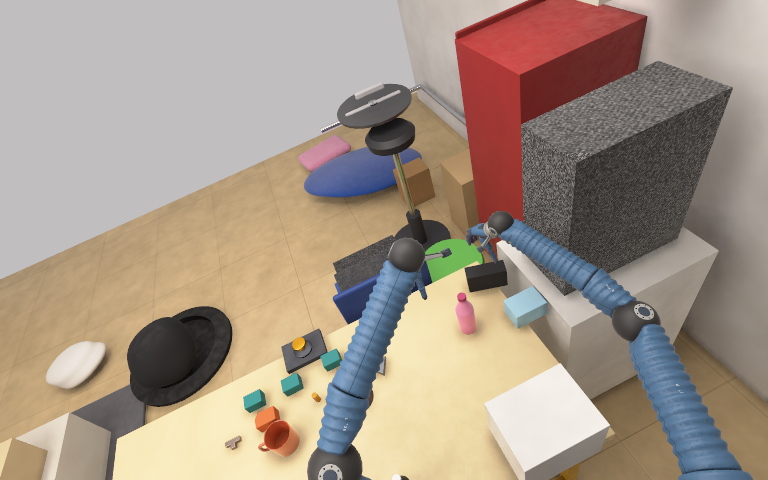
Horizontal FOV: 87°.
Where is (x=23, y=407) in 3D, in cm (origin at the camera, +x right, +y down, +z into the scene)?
(-263.0, 122.2, 297.5)

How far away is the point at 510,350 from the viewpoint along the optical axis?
4.957 ft

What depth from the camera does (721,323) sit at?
6.167 ft

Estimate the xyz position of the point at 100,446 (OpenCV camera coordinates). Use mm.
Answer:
(-1720, 1253, 2474)

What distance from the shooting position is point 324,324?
109.20 inches

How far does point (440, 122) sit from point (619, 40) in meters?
2.575

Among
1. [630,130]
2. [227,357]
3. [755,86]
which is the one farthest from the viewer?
[227,357]

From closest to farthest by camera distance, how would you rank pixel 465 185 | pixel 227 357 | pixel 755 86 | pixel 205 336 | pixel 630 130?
pixel 630 130 < pixel 755 86 < pixel 465 185 < pixel 227 357 < pixel 205 336

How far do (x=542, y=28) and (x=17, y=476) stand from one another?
322.1 centimetres

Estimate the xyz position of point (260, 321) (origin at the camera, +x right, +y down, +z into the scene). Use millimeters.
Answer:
(-890, 587, 2940)

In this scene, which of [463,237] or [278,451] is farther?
[463,237]

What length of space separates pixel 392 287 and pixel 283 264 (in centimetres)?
252.2

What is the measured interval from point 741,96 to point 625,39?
17.58 inches

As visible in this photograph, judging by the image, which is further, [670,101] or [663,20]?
[663,20]

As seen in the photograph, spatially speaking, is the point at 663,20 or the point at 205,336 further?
the point at 205,336

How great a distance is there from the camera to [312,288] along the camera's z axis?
3024mm

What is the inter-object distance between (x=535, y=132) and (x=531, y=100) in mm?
456

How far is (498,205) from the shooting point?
2244 mm

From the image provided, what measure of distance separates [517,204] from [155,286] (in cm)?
308.0

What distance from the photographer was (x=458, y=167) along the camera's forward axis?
104.60 inches

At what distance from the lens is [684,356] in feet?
6.748

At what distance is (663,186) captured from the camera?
4.255ft

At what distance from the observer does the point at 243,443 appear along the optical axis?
1537 millimetres
